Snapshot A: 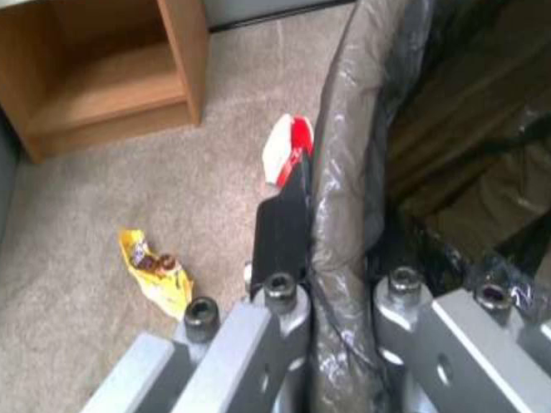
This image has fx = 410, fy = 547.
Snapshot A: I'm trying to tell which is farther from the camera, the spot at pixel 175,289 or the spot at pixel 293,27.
spot at pixel 293,27

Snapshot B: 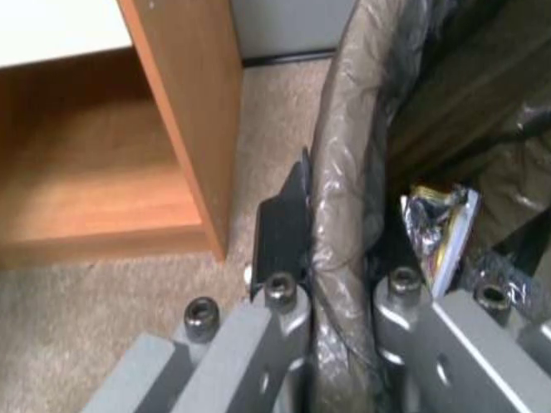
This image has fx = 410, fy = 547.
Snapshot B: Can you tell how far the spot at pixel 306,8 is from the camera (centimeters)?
62.6

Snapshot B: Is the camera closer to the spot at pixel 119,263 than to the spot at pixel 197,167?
no

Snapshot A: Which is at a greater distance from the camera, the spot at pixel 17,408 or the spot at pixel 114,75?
spot at pixel 114,75

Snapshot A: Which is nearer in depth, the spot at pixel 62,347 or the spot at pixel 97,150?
spot at pixel 62,347

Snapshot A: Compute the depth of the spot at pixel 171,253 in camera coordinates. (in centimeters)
70.8

